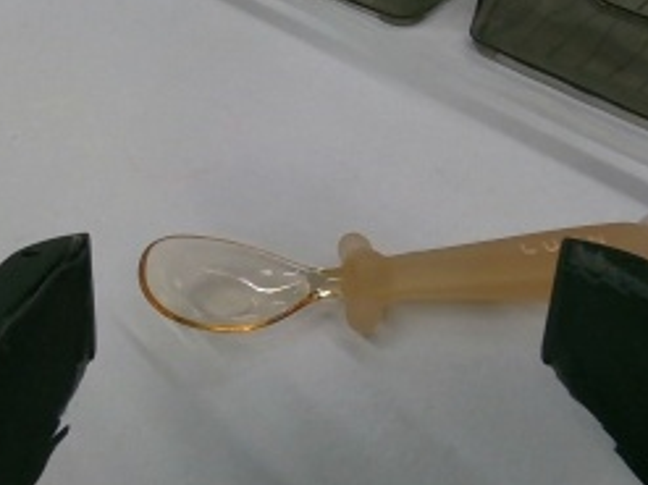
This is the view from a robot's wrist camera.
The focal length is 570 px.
the depth at the point at (334, 347)? 14.2 cm
Distance from camera to the point at (641, 446): does it exceed 3.4 cm? (Y/N) Y
By how much does the camera's distance to the point at (515, 420) exceed its distance to the point at (638, 300)? 5.4 cm
Going by depth from the camera, is the point at (108, 478) the nearer one relative to the point at (329, 6)? (Y/N) Y
Find the depth of the point at (402, 399). 13.4 cm
